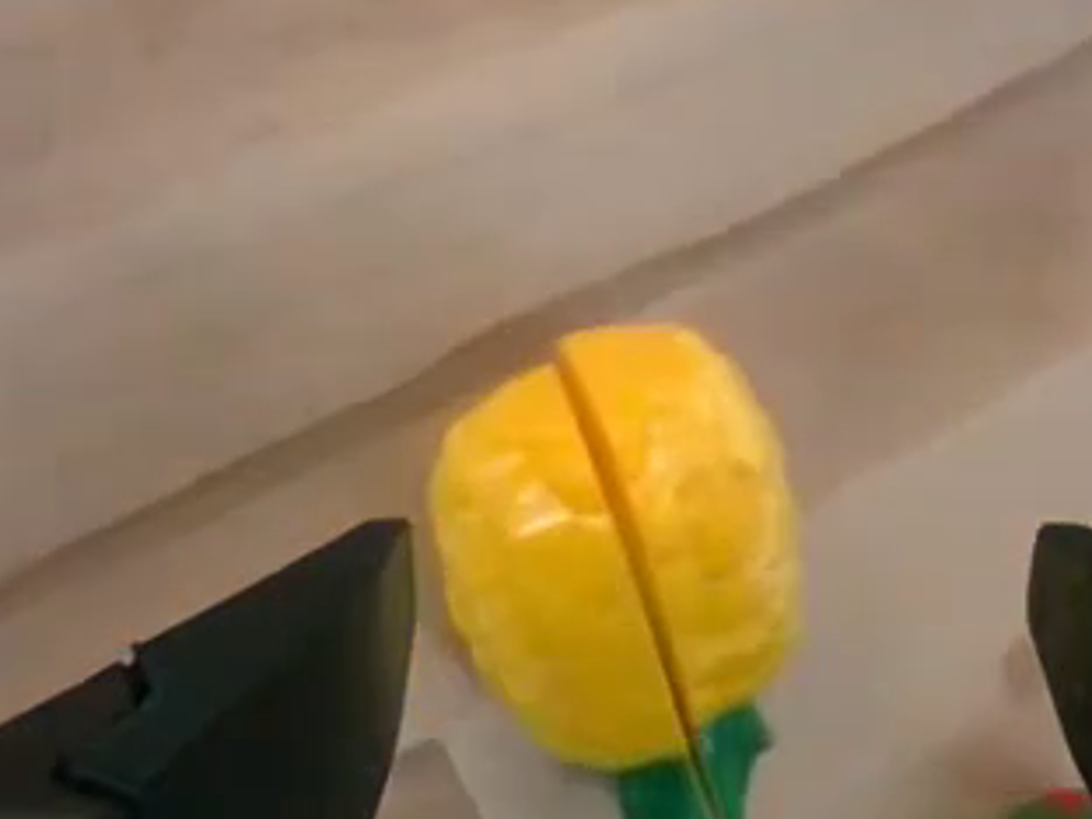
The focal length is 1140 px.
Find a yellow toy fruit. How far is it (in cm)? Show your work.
Location: (610, 505)
Opposite edges: (455, 627), (796, 565)
Span in pixels = sqrt((796 - 455)^2 + (627 - 565)^2) = 347 px
Real span ≈ 4.5 cm
Depth = focal length * real span / span in pixels = 1140 * 4.5 / 347 = 14.8 cm
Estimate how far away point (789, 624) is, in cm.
15.1
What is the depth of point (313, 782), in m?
0.079
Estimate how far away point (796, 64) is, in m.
0.192
